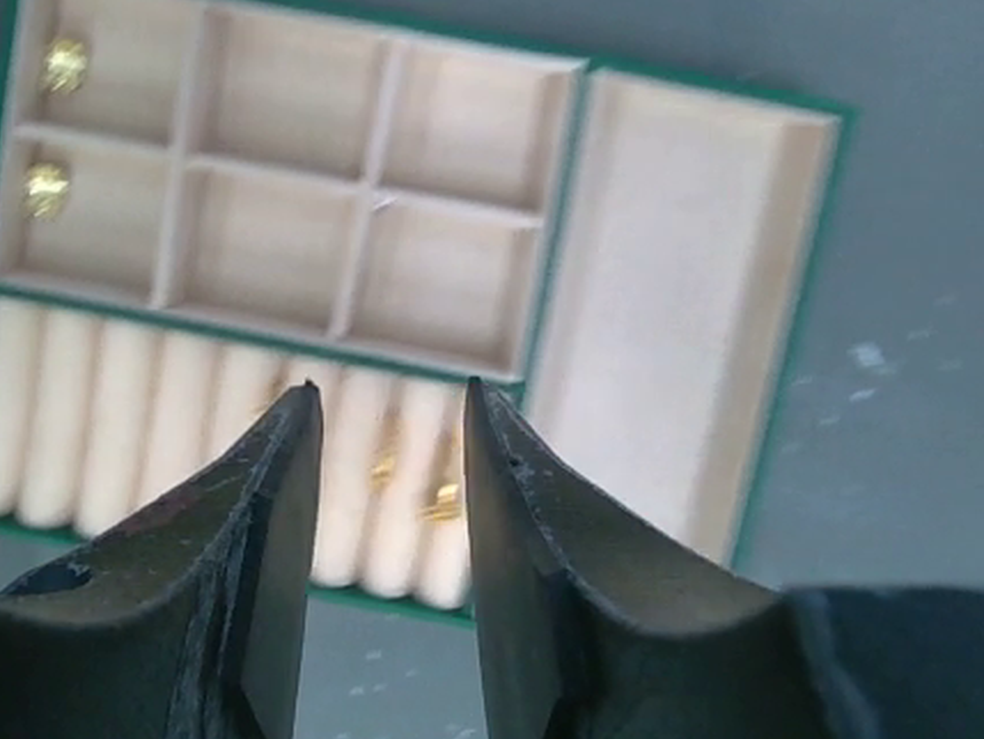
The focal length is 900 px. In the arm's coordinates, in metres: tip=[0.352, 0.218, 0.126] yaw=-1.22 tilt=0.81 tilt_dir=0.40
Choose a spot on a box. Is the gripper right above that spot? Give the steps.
Box: pixel (255, 193)
Going straight down, the gripper lands at: (413, 328)
Offset right in the picture: about -0.045 m
Offset up in the picture: about 0.037 m
Picture right, in the arm's axes = (cos(yaw), sin(yaw)) = (cos(-1.22), sin(-1.22)) = (0.344, -0.939)
Picture up, in the arm's axes = (-sin(yaw), cos(yaw)) = (0.939, 0.344)
Move = offset right * picture right + offset up * picture up = -0.045 * (0.344, -0.939) + 0.037 * (0.939, 0.344) = (0.019, 0.055) m
Goal = tip + move = (0.352, 0.218) + (0.019, 0.055) = (0.371, 0.273) m
Length of the move = sqrt(0.019^2 + 0.055^2) = 0.058 m
Lined up (within 0.02 m)? 0.058 >= 0.02, so no
